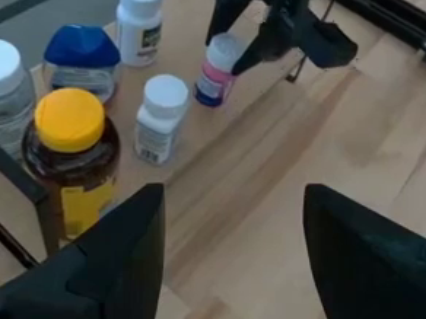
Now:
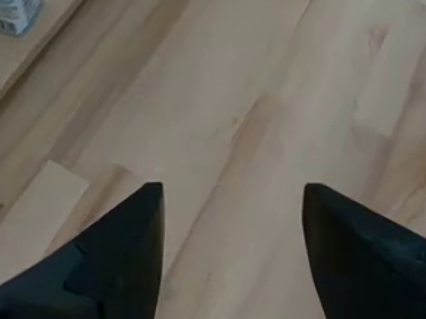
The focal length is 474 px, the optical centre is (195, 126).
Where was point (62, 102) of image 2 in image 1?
[177, 229]
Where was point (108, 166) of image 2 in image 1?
[210, 297]
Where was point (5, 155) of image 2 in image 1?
hidden
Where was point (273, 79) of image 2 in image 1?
hidden
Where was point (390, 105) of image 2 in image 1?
out of view
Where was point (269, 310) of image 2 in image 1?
out of view
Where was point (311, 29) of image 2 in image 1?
[408, 204]
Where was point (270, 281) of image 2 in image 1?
out of view
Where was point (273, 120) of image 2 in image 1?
hidden
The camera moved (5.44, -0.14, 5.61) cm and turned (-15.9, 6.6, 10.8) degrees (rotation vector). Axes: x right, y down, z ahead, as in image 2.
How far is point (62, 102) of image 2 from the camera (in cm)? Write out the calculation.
Match in image 1: (177, 229)
Lens distortion: small
Corrected for the turn = (177, 229) rotated by (15.9, -6.6, -10.8) degrees = (130, 103)
Shift in x = 130 - 62 = 68 px
Pixels from centre = 130 - 195 = -65 px
Depth = (focal length * move right - pixels from centre * move ahead) / shift = (474 * 5.44 - (-65) * 5.61) / 68 = (2578.56 - (-364.65)) / 68 = 2943.21 / 68 = 43.3 cm
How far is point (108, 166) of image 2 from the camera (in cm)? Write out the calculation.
Match in image 1: (210, 297)
Lens distortion: small
Corrected for the turn = (210, 297) rotated by (15.9, -6.6, -10.8) degrees = (174, 159)
Shift in x = 174 - 108 = 66 px
Pixels from centre = 174 - 195 = -21 px
Depth = (focal length * move right - pixels from centre * move ahead) / shift = (474 * 5.44 - (-21) * 5.61) / 66 = (2578.56 - (-117.81)) / 66 = 2696.37 / 66 = 40.9 cm
